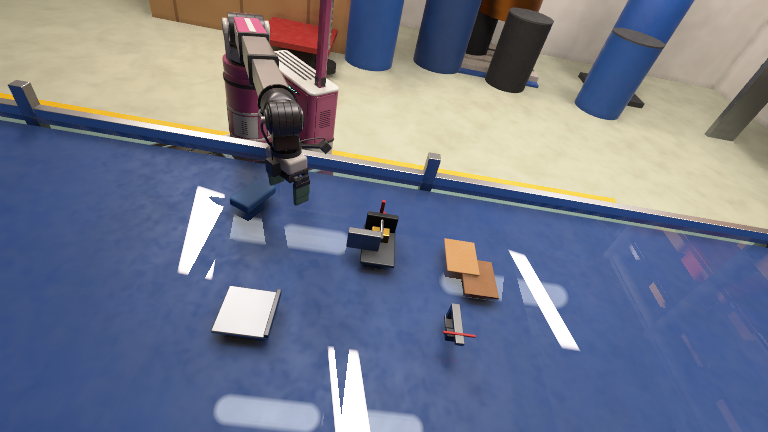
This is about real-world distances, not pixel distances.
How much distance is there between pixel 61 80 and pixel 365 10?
2.436 metres

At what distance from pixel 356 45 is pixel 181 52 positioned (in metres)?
1.572

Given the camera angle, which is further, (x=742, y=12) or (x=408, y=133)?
(x=742, y=12)

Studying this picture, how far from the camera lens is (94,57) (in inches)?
122.50

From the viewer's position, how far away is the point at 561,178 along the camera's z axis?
9.892 feet

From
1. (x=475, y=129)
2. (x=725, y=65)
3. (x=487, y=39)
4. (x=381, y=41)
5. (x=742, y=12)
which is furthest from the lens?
(x=725, y=65)

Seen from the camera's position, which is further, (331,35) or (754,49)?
(754,49)

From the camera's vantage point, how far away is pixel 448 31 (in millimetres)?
3854

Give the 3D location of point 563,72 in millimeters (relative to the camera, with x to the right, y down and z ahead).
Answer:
(2257, -1804, 4884)

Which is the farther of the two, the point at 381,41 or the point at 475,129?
the point at 381,41

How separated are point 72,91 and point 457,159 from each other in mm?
2782

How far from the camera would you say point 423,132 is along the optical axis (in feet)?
10.369

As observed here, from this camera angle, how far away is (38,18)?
3.437m

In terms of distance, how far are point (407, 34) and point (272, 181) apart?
14.888 feet

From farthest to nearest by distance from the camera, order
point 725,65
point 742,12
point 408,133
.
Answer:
point 725,65 > point 742,12 > point 408,133

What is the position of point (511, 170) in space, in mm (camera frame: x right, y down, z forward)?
(976, -348, 2972)

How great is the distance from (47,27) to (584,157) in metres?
4.751

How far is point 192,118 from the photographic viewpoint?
8.965 ft

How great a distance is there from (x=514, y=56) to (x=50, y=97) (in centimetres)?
383.5

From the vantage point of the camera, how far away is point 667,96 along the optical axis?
491.3cm

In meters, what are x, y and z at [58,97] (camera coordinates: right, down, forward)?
(-2.209, -0.804, 2.636)

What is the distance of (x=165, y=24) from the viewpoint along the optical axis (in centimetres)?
382.1

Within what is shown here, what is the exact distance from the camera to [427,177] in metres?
1.279
